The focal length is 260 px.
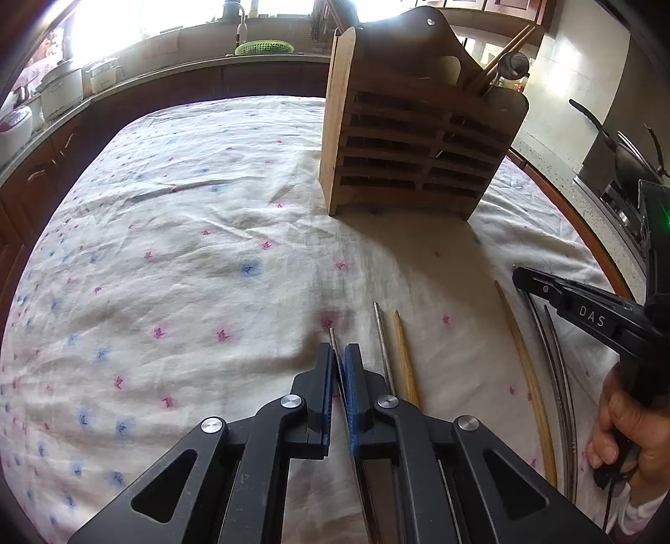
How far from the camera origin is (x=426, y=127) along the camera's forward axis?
15.4cm

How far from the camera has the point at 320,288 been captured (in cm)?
16.4

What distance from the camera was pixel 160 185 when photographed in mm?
203

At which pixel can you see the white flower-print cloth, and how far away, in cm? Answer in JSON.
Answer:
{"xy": [176, 234], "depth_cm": 17.0}

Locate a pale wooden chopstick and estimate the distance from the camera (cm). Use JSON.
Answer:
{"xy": [404, 356], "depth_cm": 14.4}

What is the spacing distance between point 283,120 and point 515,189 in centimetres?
39.6

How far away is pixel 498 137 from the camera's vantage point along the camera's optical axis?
16.2 centimetres

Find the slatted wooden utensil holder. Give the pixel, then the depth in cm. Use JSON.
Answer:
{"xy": [414, 154], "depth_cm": 17.4}

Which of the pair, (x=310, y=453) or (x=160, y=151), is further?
(x=160, y=151)

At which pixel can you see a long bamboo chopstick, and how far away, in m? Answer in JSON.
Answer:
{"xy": [528, 370], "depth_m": 0.149}

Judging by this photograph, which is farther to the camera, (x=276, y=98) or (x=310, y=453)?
(x=276, y=98)

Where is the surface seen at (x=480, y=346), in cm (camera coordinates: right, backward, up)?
(9.9, -15.8, -4.2)

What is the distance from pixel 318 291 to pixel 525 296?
7.51 inches

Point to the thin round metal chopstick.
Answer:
(337, 363)

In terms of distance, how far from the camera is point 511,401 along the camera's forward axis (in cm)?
13.5

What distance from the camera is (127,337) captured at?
0.12 metres

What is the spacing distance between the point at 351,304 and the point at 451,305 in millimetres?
74

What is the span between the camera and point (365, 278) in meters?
0.17

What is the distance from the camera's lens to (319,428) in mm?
71

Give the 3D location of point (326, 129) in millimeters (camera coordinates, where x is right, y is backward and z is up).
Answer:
(-11, -192, 134)

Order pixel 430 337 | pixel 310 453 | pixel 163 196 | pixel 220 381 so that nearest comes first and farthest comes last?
pixel 310 453
pixel 220 381
pixel 430 337
pixel 163 196

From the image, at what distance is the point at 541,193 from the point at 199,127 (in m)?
0.64
